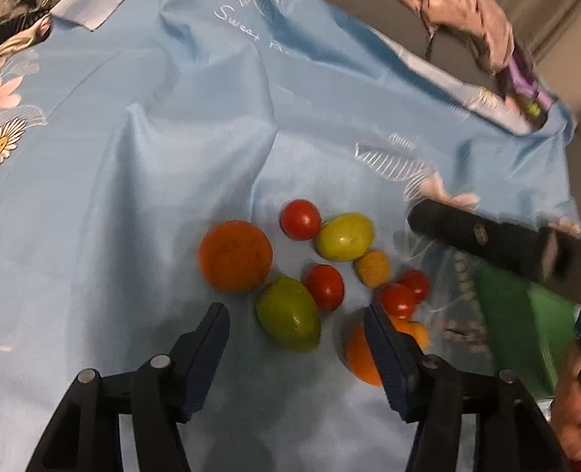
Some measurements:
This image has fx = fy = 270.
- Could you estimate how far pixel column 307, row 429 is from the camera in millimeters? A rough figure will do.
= 130
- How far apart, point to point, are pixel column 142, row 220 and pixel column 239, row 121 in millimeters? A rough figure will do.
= 101
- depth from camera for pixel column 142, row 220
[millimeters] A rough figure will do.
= 152
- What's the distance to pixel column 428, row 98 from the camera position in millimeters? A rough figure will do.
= 466
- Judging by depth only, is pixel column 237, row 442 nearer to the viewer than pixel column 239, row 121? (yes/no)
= yes
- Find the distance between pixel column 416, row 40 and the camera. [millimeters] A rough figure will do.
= 397
